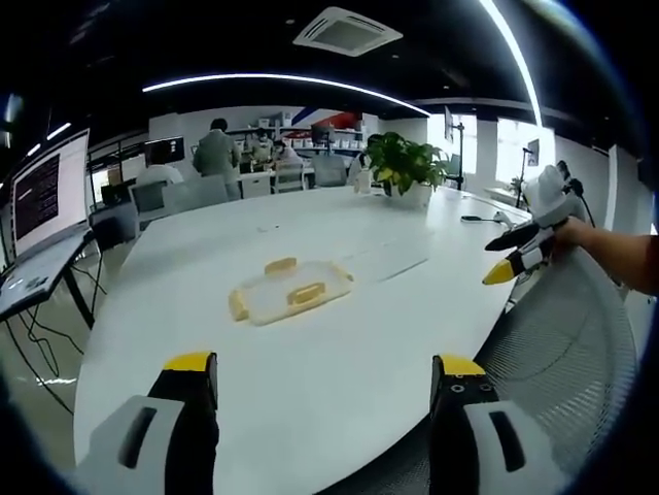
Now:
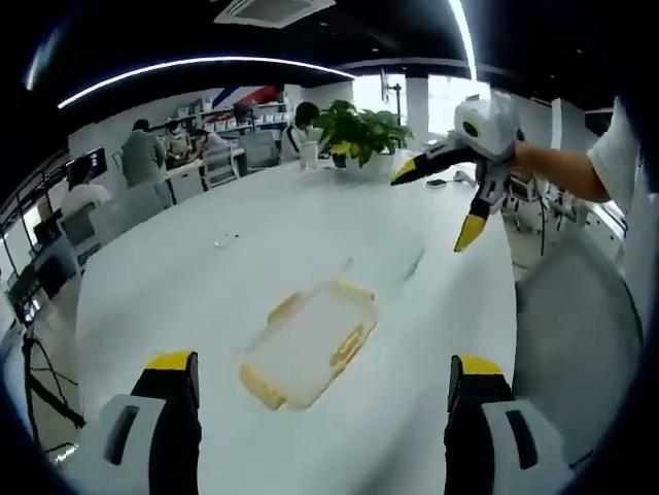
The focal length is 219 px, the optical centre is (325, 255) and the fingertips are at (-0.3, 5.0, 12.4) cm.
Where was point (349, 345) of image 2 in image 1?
[307, 293]
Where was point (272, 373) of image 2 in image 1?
[250, 300]
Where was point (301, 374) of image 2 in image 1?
[268, 306]
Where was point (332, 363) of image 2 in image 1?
[288, 301]
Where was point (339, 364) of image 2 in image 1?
[295, 305]
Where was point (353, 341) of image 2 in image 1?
[312, 292]
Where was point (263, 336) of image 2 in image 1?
[258, 281]
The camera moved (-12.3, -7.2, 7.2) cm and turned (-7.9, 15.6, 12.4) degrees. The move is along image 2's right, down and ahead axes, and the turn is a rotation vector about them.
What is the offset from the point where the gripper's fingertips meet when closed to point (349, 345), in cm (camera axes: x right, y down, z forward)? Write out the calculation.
Same point in image 1: (307, 293)
Lens distortion: small
With the camera's turn undone = (307, 293) rotated by (7.9, -15.6, -12.4) degrees = (251, 273)
Parallax in x = 251 - 349 = -98 px
Pixels from centre = 251 - 325 = -74 px
Depth = (focal length · move right - pixels from centre · move ahead) / parallax = (219 · (-12.3) - (-74) · 7.2) / (-98) = (-2693.7 - (-532.8)) / (-98) = -2160.9 / (-98) = 22.1 cm
Right of the camera ≈ 2.6 cm
Down from the camera ≈ 9.7 cm
Offset = (right, down, depth) - fingertips = (2.6, 9.7, 22.1) - (-0.3, 5.0, 12.4) = (2.9, 4.7, 9.7) cm
Between the fingers? no
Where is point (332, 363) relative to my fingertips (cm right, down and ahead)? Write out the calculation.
Same point in image 1: (288, 301)
Lens distortion: small
With the camera's turn undone = (288, 301) rotated by (7.9, -15.6, -12.4) degrees = (233, 287)
Parallax in x = 233 - 332 = -99 px
Pixels from centre = 233 - 325 = -92 px
Depth = (focal length · move right - pixels from centre · move ahead) / parallax = (219 · (-12.3) - (-92) · 7.2) / (-99) = (-2693.7 - (-662.4)) / (-99) = -2031.3 / (-99) = 20.5 cm
Right of the camera ≈ 0.6 cm
Down from the camera ≈ 11.1 cm
Offset = (right, down, depth) - fingertips = (0.6, 11.1, 20.5) - (-0.3, 5.0, 12.4) = (0.9, 6.1, 8.1) cm
Between the fingers? no
